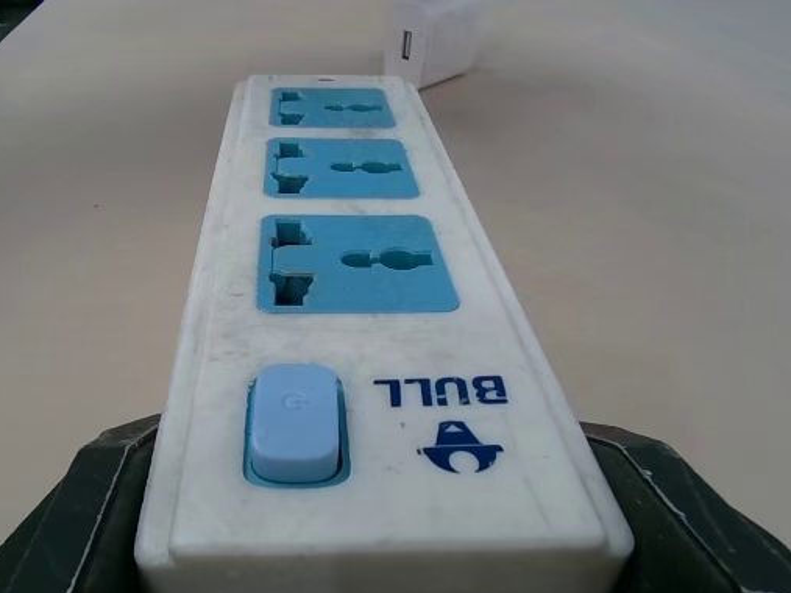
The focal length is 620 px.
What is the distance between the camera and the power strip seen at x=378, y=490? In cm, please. 6.7 centimetres
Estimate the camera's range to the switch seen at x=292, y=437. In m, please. 0.069 metres
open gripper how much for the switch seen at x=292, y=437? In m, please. 0.010 metres
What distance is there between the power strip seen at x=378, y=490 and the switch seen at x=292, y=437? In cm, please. 1.1 centimetres
